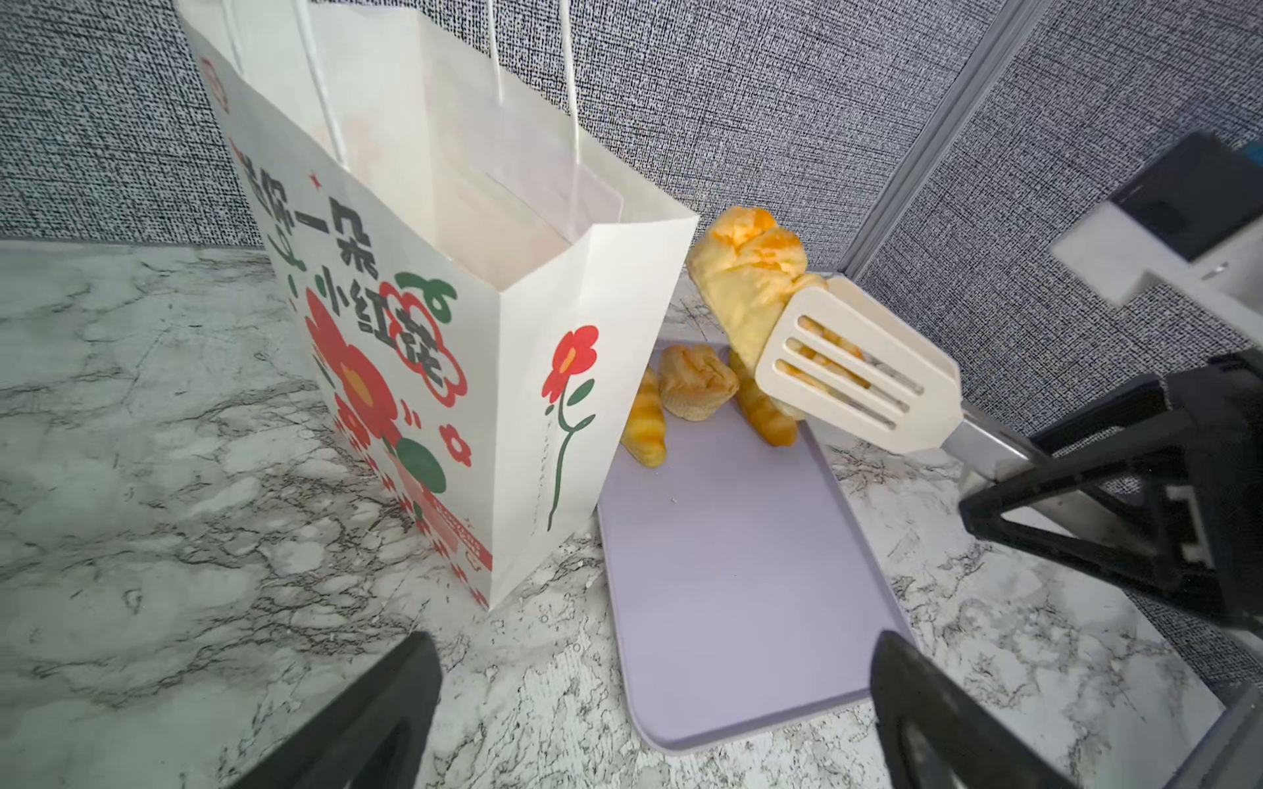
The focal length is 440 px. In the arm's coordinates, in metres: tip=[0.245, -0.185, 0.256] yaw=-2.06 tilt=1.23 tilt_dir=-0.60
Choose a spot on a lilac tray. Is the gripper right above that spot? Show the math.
Lilac tray: at (752, 601)
Going straight down, the gripper lands at: (528, 778)
Offset right in the picture ≈ 0.168 m
Offset up in the picture ≈ 0.116 m
Picture right, in the arm's axes = (cos(yaw), sin(yaw)) = (cos(-2.06), sin(-2.06)) = (-0.470, -0.883)
Picture up, in the arm's axes = (-sin(yaw), cos(yaw)) = (0.883, -0.470)
Move = offset right · picture right + offset up · picture up = 0.168 · (-0.470, -0.883) + 0.116 · (0.883, -0.470) = (0.023, -0.203) m
New position = tip + move = (0.245, -0.185) + (0.023, -0.203) = (0.268, -0.388) m
Length of the move = √(0.023² + (-0.203)²) = 0.204 m
Lined up (within 0.02 m)? 0.204 ≥ 0.02, so no
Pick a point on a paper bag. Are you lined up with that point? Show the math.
Paper bag: at (383, 121)
Going straight down, the gripper lands at: (528, 778)
Offset right in the picture ≈ -0.158 m
Offset up in the picture ≈ 0.275 m
Picture right, in the arm's axes = (cos(yaw), sin(yaw)) = (cos(-2.06), sin(-2.06)) = (-0.470, -0.883)
Picture up, in the arm's axes = (-sin(yaw), cos(yaw)) = (0.883, -0.470)
Move = offset right · picture right + offset up · picture up = -0.158 · (-0.470, -0.883) + 0.275 · (0.883, -0.470) = (0.317, 0.010) m
New position = tip + move = (0.245, -0.185) + (0.317, 0.010) = (0.562, -0.175) m
Length of the move = √(0.317² + 0.010²) = 0.317 m
Lined up (within 0.02 m)? 0.317 ≥ 0.02, so no
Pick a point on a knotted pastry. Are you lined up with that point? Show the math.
Knotted pastry: at (699, 382)
Going straight down, the gripper lands at: (528, 778)
Offset right in the picture ≈ 0.118 m
Offset up in the picture ≈ 0.305 m
Picture right, in the arm's axes = (cos(yaw), sin(yaw)) = (cos(-2.06), sin(-2.06)) = (-0.470, -0.883)
Picture up, in the arm's axes = (-sin(yaw), cos(yaw)) = (0.883, -0.470)
Move = offset right · picture right + offset up · picture up = 0.118 · (-0.470, -0.883) + 0.305 · (0.883, -0.470) = (0.214, -0.248) m
New position = tip + move = (0.245, -0.185) + (0.214, -0.248) = (0.459, -0.433) m
Length of the move = √(0.214² + (-0.248)²) = 0.328 m
Lined up (within 0.02 m)? 0.328 ≥ 0.02, so no
